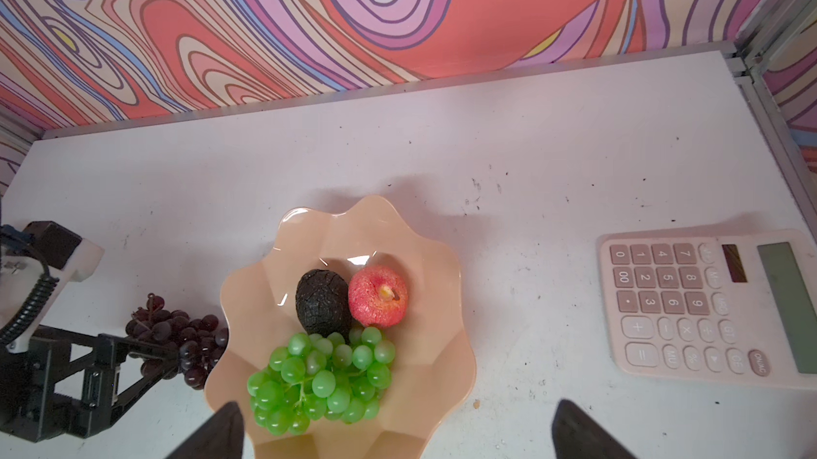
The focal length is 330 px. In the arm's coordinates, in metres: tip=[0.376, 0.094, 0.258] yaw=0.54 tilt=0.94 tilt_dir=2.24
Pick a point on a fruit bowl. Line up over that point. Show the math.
Fruit bowl: pixel (343, 457)
Spot straight below the gripper: (442, 415)
Error right in the image ≈ -0.090 m
Error up in the image ≈ -0.031 m
Image right, in the arm's axes = (cos(yaw), sin(yaw)) = (cos(0.54), sin(0.54)) = (0.858, 0.514)
Image up, in the arm's axes = (-sin(yaw), cos(yaw)) = (-0.514, 0.858)
Move = error right × image right + error up × image up = -0.090 × (0.858, 0.514) + (-0.031) × (-0.514, 0.858) = (-0.061, -0.073) m
New position = tip + move = (0.376, 0.094) + (-0.061, -0.073) = (0.315, 0.021) m
Distance to move = √((-0.061)² + (-0.073)²) = 0.095 m
Lined up to begin with (within 0.02 m)? 0.095 ≥ 0.02, so no
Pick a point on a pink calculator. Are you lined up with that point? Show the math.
Pink calculator: pixel (723, 306)
Spot straight below the gripper: (442, 415)
Error right in the image ≈ 0.254 m
Error up in the image ≈ 0.083 m
Image right, in the arm's axes = (cos(yaw), sin(yaw)) = (cos(0.54), sin(0.54)) = (0.858, 0.514)
Image up, in the arm's axes = (-sin(yaw), cos(yaw)) = (-0.514, 0.858)
Move = error right × image right + error up × image up = 0.254 × (0.858, 0.514) + 0.083 × (-0.514, 0.858) = (0.175, 0.202) m
New position = tip + move = (0.376, 0.094) + (0.175, 0.202) = (0.551, 0.296) m
Distance to move = √(0.175² + 0.202²) = 0.267 m
Lined up (within 0.02 m)? 0.267 ≥ 0.02, so no
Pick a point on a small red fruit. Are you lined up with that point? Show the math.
Small red fruit: pixel (378, 295)
Spot straight below the gripper: (442, 415)
Error right in the image ≈ -0.058 m
Error up in the image ≈ 0.096 m
Image right, in the arm's axes = (cos(yaw), sin(yaw)) = (cos(0.54), sin(0.54)) = (0.858, 0.514)
Image up, in the arm's axes = (-sin(yaw), cos(yaw)) = (-0.514, 0.858)
Move = error right × image right + error up × image up = -0.058 × (0.858, 0.514) + 0.096 × (-0.514, 0.858) = (-0.099, 0.053) m
New position = tip + move = (0.376, 0.094) + (-0.099, 0.053) = (0.277, 0.147) m
Distance to move = √((-0.099)² + 0.053²) = 0.112 m
Lined up (within 0.02 m)? 0.112 ≥ 0.02, so no
